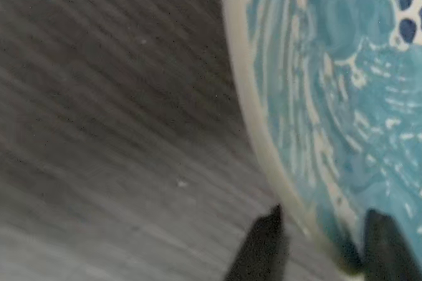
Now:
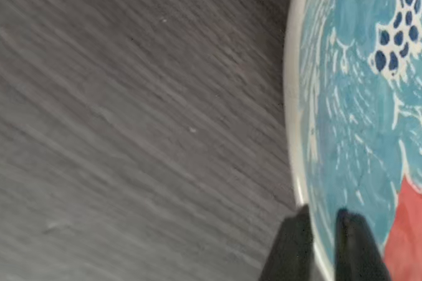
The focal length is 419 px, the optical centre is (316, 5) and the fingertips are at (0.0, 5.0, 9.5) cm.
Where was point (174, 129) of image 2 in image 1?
[157, 185]
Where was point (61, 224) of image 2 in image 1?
out of view
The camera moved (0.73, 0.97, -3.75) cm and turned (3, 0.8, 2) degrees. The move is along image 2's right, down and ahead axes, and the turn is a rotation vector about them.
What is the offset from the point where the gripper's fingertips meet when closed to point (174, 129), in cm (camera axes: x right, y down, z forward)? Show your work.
In image 1: (157, 185)
Lens distortion: small
Without the rotation = (157, 185) rotated by (-3, -0.8, -2) degrees = (153, 218)
Shift in y = 218 - 129 = 89 px
Pixels from centre = 218 - 5 = 213 px
Depth = (focal length * move down - pixels from centre * move ahead) / shift = (419 * 0.97 - 213 * (-3.75)) / 89 = (406.43 - (-798.75)) / 89 = 1205.18 / 89 = 13.5 cm
Right of the camera: about -4.6 cm
Down from the camera: about 3.8 cm
Offset = (right, down, depth) - fingertips = (-4.6, 3.8, 13.5) - (0.0, 5.0, 9.5) = (-4.6, -1.2, 4.0) cm
Between the fingers? no
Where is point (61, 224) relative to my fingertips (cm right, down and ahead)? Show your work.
In image 1: out of view, so can't triangulate
Depth: about 12.0 cm
Right of the camera: about -7.3 cm
Down from the camera: about 5.9 cm
Offset = (right, down, depth) - fingertips = (-7.3, 5.9, 12.0) - (0.0, 5.0, 9.5) = (-7.3, 0.9, 2.5) cm
Between the fingers? no
